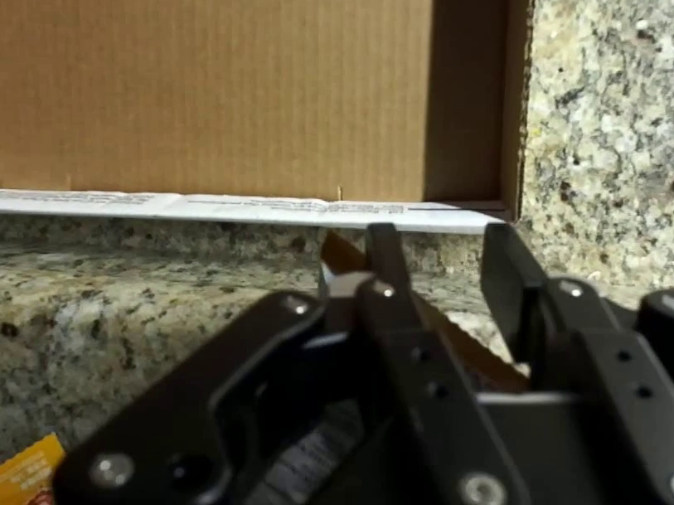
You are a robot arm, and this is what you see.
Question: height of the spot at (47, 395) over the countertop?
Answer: Roughly 4.6 inches.

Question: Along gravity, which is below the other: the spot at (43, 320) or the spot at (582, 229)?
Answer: The spot at (582, 229).

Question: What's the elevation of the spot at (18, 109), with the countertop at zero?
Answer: Roughly 0.0 inches.

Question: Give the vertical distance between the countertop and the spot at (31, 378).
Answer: Roughly 4.6 inches.

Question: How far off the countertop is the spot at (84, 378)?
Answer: Roughly 4.6 inches.

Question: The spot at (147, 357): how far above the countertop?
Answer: Roughly 4.6 inches.

